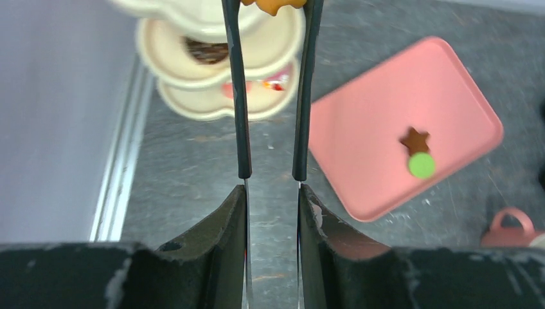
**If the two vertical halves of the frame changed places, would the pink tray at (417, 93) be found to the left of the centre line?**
Yes

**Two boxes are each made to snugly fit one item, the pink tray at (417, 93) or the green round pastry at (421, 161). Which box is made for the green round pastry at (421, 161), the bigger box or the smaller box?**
The smaller box

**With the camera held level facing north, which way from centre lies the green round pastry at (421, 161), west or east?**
East

